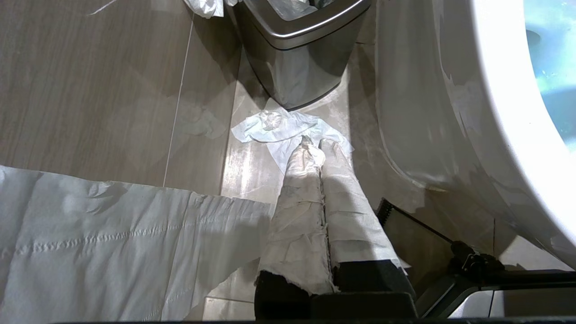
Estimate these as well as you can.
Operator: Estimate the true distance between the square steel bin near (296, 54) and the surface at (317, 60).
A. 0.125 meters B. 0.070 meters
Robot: B
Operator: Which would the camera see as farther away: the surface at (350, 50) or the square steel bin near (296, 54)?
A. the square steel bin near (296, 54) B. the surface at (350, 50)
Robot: B
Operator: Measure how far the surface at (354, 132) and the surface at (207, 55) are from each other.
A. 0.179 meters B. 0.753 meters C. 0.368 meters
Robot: C
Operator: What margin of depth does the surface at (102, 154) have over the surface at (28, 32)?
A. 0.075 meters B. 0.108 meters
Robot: A
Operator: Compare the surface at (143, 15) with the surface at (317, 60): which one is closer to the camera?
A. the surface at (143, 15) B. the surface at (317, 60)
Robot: A
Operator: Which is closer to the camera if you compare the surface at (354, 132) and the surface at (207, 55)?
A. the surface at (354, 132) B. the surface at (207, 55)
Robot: B
